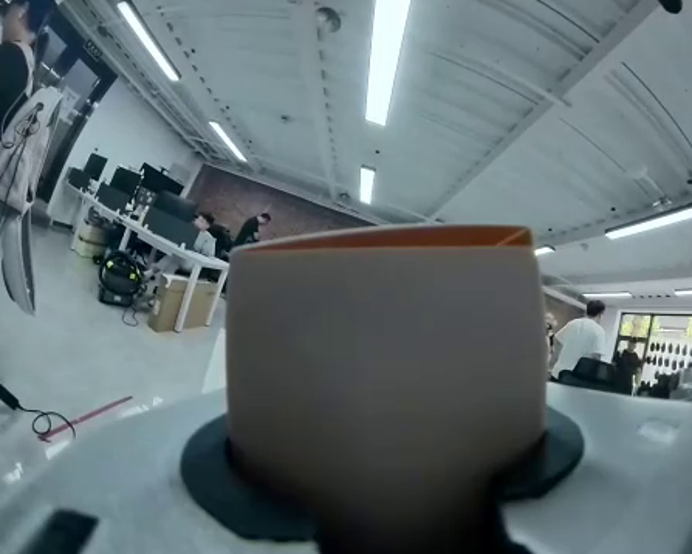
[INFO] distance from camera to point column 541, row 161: 71 inches
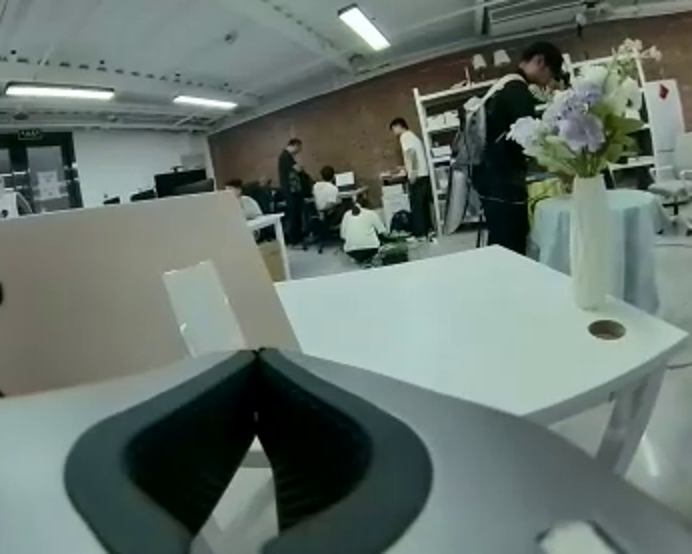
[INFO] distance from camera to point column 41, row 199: 118 inches
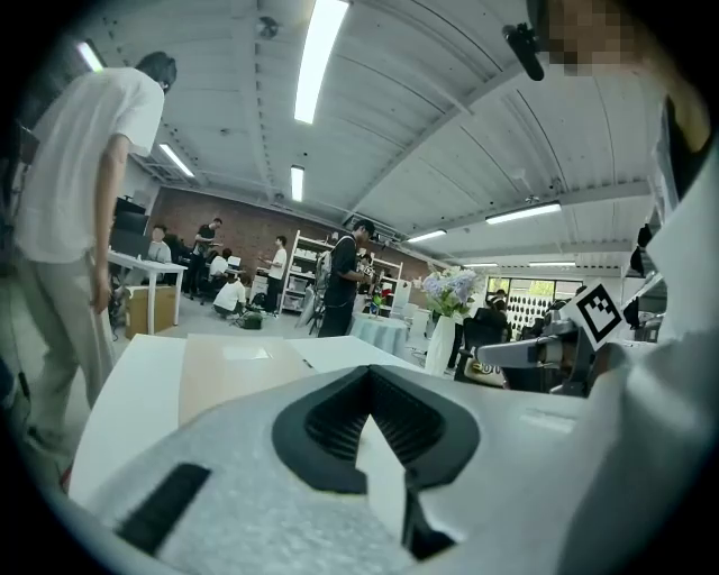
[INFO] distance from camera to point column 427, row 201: 118 inches
